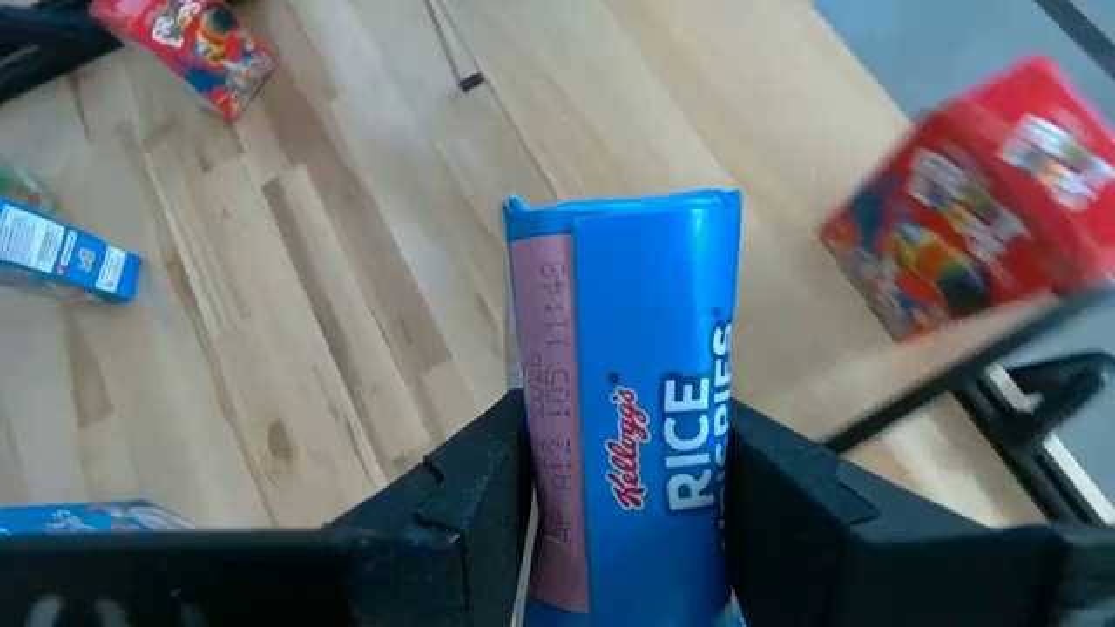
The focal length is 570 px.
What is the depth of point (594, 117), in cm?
33.6
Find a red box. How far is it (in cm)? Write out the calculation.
Pixel: (976, 201)
Endpoints: (930, 113), (1026, 296)
Span in pixels = √((1026 − 930)² + (296 − 113)²) = 207 px
True span ≈ 7.3 cm
Distance from the camera = focal length × true span / span in pixels = 570 × 7.3 / 207 = 20.1 cm
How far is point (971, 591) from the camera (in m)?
0.04
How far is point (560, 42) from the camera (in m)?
0.35
